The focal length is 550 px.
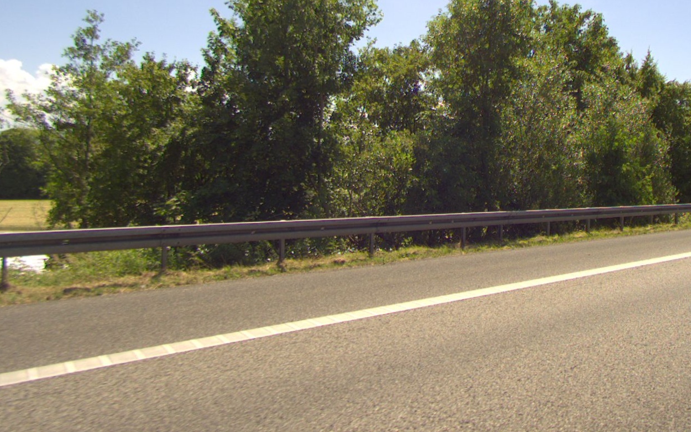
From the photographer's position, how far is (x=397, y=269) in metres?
9.15

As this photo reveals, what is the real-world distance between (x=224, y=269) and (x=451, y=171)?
7322mm

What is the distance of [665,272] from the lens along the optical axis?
866 centimetres

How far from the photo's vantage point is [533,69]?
16.4m

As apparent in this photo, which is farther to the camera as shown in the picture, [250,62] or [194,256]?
[250,62]

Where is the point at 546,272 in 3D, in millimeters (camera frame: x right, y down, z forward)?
(3300, 905, 8774)

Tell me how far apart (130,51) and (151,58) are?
0.61 meters

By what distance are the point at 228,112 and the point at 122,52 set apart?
487 cm

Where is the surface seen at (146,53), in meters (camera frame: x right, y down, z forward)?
(-6.34, -5.03, 18.20)

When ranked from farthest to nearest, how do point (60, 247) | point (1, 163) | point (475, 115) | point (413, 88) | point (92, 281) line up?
1. point (413, 88)
2. point (1, 163)
3. point (475, 115)
4. point (92, 281)
5. point (60, 247)

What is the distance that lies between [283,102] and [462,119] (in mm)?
5986

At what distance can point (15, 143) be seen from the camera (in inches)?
642

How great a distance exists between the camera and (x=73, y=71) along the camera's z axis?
17969 millimetres

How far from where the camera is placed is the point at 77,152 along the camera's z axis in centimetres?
1803

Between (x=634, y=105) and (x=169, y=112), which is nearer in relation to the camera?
(x=169, y=112)

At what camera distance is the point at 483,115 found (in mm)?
16806

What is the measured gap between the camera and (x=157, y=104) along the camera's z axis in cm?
1861

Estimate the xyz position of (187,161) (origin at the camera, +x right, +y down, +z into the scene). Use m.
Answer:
(-4.81, -1.64, 17.54)

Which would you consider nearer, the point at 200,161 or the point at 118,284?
the point at 118,284

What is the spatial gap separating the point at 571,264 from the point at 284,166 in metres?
7.64

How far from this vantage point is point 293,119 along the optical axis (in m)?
14.8

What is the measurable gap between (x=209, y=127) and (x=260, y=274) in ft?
23.6

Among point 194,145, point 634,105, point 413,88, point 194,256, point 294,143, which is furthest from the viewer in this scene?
point 413,88
